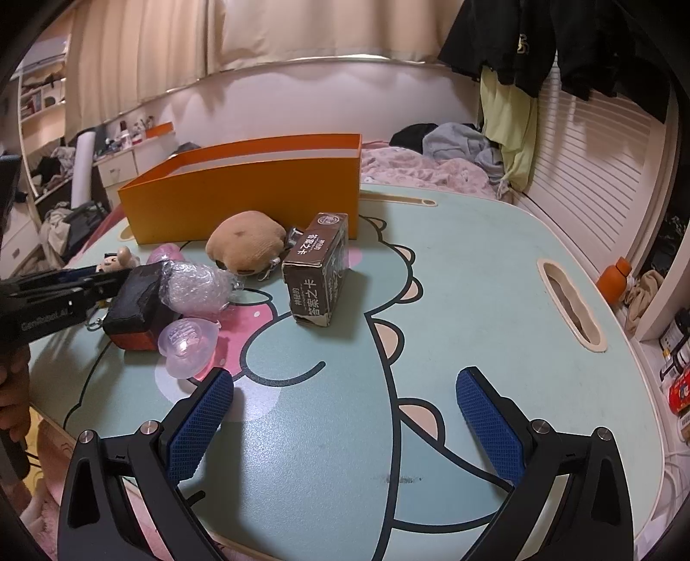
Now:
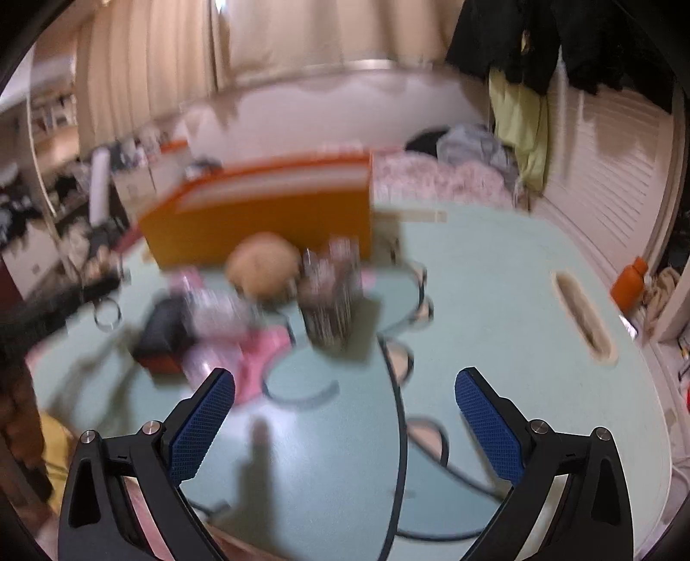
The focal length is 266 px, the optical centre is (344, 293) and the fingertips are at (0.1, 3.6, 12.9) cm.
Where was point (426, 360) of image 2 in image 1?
[416, 341]
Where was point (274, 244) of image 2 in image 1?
[258, 219]
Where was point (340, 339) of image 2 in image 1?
[327, 317]
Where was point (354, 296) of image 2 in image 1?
[341, 272]
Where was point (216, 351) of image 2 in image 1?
[194, 327]
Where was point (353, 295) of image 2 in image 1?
[340, 271]
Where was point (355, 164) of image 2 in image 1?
[344, 141]
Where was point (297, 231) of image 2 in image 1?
[282, 211]
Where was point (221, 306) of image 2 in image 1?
[201, 281]
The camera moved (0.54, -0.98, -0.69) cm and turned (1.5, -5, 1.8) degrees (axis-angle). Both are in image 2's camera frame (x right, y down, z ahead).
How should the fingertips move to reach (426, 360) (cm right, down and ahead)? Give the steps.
Same point in image 1: (416, 341)
Lens distortion: too large to triangulate
Depth by eye: about 13.6 cm
Right of the camera: about 4.4 cm
Down from the camera: about 3.6 cm
Offset = (right, down, depth) - fingertips = (4.4, 3.6, 13.6) - (0.1, 3.6, 12.9) = (4.3, 0.0, 0.7) cm
If I closed now, would that point be between the fingertips? maybe
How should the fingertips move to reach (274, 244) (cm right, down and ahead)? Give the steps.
Same point in image 1: (258, 219)
Lens distortion: too large to triangulate
Depth by eye: about 18.5 cm
Right of the camera: about -5.1 cm
Down from the camera: about -3.5 cm
Offset = (right, down, depth) - fingertips = (-5.1, -3.5, 18.5) - (0.1, 3.6, 12.9) = (-5.2, -7.1, 5.6) cm
If I closed now, would that point be between the fingertips? no
